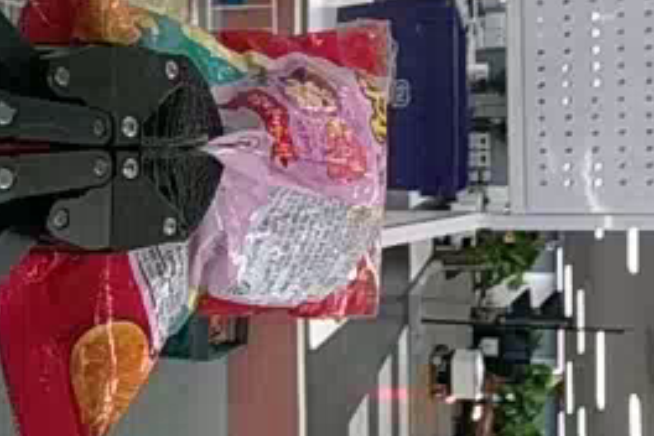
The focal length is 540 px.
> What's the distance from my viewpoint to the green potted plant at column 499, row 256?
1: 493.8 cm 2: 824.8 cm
2
